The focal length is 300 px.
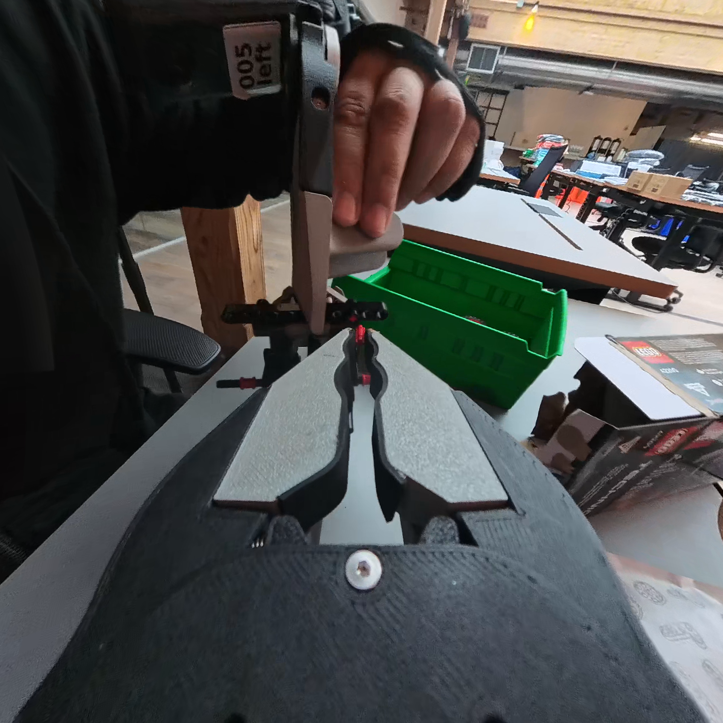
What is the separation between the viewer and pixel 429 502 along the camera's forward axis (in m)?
0.065

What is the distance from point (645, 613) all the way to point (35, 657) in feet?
1.286

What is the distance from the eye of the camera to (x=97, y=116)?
0.816 feet

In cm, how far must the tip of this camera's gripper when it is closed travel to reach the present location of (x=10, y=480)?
29.6

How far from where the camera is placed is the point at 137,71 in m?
0.152

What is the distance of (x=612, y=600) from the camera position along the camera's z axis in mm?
50

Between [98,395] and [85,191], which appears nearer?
[85,191]

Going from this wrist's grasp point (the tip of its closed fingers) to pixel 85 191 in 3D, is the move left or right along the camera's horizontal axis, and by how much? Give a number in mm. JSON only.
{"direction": "left", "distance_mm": 233}

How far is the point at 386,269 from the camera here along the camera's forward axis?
1.837 ft

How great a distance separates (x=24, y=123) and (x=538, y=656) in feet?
1.250

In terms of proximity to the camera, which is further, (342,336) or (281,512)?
(342,336)

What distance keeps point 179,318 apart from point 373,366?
70.13 inches

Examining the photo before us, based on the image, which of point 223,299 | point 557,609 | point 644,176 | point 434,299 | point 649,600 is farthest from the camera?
point 644,176

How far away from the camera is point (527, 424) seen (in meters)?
0.372

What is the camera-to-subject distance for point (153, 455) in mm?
274

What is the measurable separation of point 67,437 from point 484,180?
314.4 centimetres

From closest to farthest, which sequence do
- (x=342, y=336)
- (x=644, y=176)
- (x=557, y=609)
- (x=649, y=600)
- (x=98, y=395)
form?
(x=557, y=609), (x=342, y=336), (x=649, y=600), (x=98, y=395), (x=644, y=176)

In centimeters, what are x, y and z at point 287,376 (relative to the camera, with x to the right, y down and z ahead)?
(-2.5, 0.5, 10.1)

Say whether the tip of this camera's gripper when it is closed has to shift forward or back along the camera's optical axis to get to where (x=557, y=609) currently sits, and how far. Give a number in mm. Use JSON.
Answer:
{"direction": "back", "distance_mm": 107}

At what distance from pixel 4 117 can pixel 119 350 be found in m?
0.180

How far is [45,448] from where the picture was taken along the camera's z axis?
251 mm

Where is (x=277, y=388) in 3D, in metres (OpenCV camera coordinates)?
(-0.027, 0.009, 0.096)

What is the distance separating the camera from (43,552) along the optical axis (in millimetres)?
208

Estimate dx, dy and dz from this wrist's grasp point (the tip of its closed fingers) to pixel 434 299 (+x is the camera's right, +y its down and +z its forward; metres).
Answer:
(0.134, -0.100, 0.405)

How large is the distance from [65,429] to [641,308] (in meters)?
3.781

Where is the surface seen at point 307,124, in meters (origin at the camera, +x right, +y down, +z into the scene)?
(-0.023, -0.101, 0.129)

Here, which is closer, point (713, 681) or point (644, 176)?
point (713, 681)
